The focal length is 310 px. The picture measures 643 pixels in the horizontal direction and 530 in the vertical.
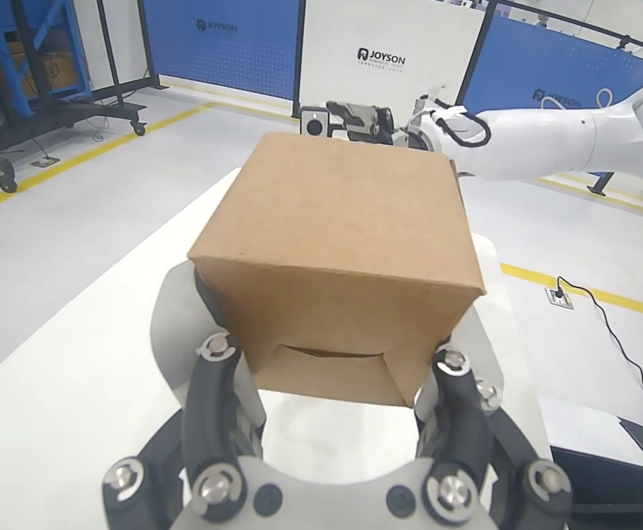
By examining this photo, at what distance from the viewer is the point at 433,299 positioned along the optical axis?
8.4 cm

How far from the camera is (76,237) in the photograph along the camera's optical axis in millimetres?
1400

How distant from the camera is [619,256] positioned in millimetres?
1836

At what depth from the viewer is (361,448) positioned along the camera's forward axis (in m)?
0.299

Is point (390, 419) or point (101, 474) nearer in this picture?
point (101, 474)

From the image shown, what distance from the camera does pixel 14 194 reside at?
1.590m

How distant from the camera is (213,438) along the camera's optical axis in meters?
0.067

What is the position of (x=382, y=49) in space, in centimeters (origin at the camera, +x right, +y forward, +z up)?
(49.7, 255.7, 176.3)

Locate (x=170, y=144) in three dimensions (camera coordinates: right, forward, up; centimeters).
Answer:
(-105.9, 225.4, 84.6)

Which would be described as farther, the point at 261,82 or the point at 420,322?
the point at 261,82

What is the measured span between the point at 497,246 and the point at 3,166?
2.661 meters

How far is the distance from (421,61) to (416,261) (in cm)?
305.5

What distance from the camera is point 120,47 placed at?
285.4 cm

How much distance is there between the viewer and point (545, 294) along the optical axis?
4.937 ft

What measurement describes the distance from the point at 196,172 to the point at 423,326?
84.04 inches

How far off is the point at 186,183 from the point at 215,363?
201.7 cm

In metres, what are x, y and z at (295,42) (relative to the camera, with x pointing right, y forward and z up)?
(-0.221, 2.719, 1.910)

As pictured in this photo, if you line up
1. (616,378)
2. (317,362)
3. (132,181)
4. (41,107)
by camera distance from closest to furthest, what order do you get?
(317,362) < (616,378) < (132,181) < (41,107)

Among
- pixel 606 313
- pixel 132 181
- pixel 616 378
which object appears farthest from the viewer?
pixel 132 181

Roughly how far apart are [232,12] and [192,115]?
953mm

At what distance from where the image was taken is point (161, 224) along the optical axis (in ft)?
5.065

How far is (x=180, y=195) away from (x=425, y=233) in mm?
1894

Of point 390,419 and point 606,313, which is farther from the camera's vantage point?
point 606,313
